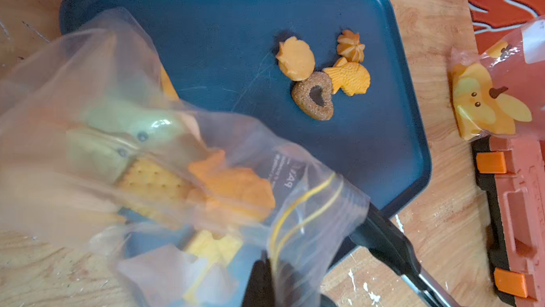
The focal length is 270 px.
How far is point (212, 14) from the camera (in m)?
0.235
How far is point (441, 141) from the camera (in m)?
0.436
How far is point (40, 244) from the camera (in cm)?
15.9
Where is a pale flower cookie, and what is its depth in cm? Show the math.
Pixel: (349, 45)
Endpoints: (349, 61), (352, 31)
Apparent size = √((352 - 349)² + (61 - 31)²) = 30 px
Real size ≈ 3.4 cm
Depth = focal length · real size / apparent size = 270 · 3.4 / 30 = 30.6 cm
